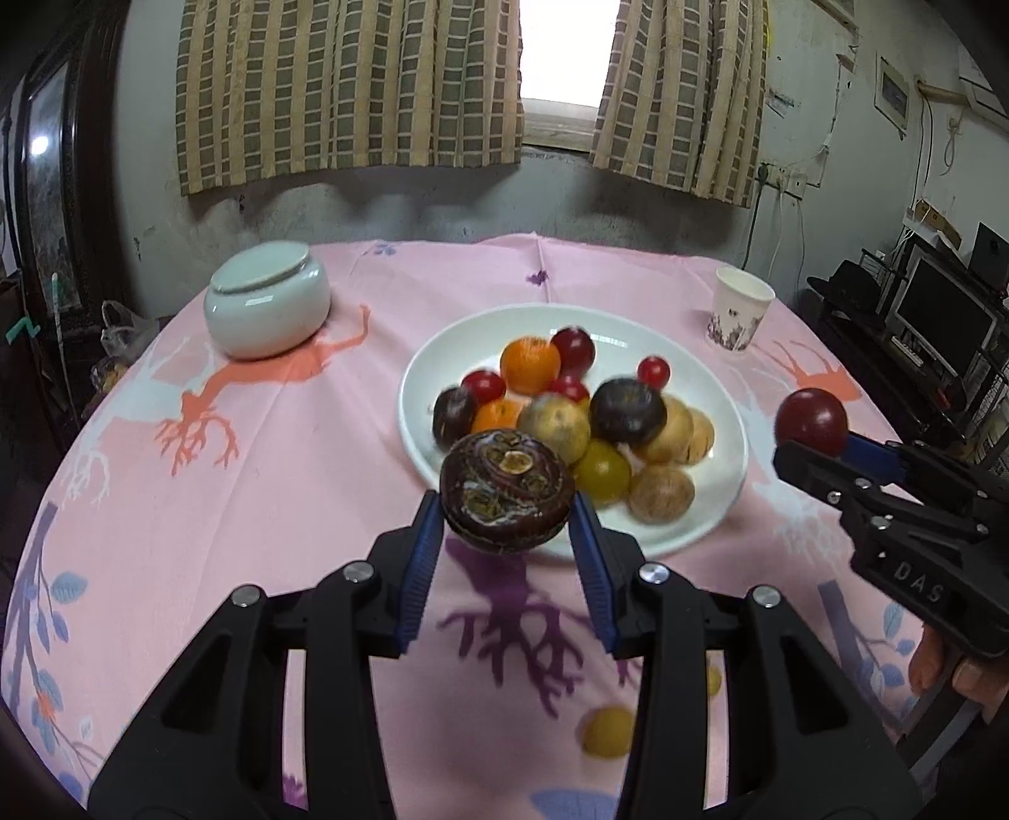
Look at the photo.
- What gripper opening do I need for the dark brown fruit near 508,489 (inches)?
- The dark brown fruit near 508,489: about 1.5 in.
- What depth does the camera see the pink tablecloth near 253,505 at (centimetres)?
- 20.5 cm or so.
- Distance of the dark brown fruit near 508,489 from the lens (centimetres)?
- Estimated at 10.6 cm.
